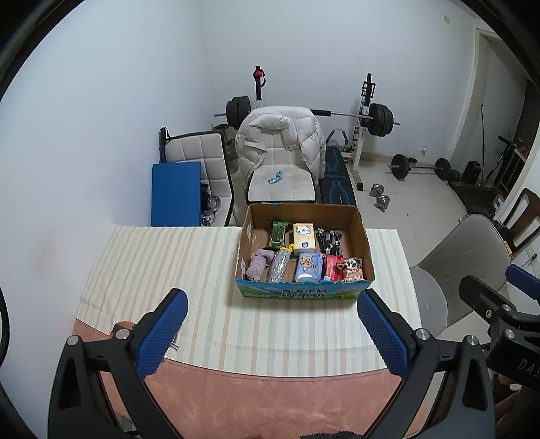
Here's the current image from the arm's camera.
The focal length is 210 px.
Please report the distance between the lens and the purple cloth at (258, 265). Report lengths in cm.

51.8 centimetres

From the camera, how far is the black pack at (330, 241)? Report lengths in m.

0.568 metres

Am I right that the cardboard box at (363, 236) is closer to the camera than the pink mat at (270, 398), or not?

nope

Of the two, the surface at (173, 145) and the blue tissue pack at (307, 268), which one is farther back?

the surface at (173, 145)

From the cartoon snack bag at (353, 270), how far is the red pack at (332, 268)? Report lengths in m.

0.059 metres

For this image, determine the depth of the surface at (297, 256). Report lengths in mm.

581 millimetres

